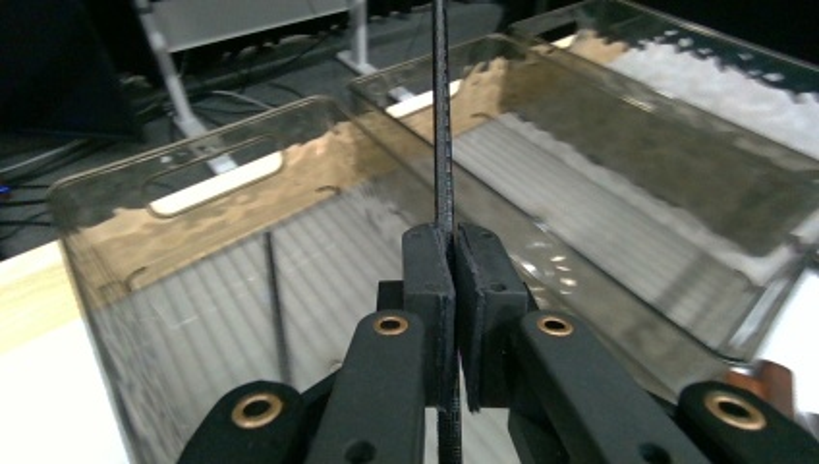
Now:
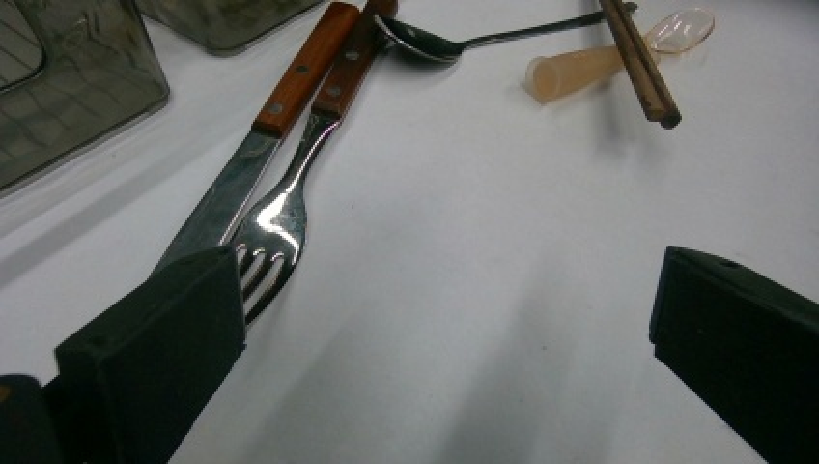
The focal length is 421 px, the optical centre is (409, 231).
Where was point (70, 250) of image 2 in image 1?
out of view
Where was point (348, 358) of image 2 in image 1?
out of view
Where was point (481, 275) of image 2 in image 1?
out of view
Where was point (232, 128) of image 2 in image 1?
out of view
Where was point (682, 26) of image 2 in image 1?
out of view
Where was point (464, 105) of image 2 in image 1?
out of view
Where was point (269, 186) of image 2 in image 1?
out of view
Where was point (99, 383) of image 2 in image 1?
on the gripper
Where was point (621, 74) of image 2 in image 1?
out of view
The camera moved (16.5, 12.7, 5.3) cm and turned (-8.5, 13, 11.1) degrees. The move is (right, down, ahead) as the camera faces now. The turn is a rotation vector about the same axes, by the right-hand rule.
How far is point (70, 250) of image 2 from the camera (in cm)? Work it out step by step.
Same point in image 1: out of view, so can't triangulate
Estimated depth ~ 13.5 cm
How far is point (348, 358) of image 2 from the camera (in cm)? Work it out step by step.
Same point in image 1: out of view, so can't triangulate
Estimated depth ~ 12.6 cm
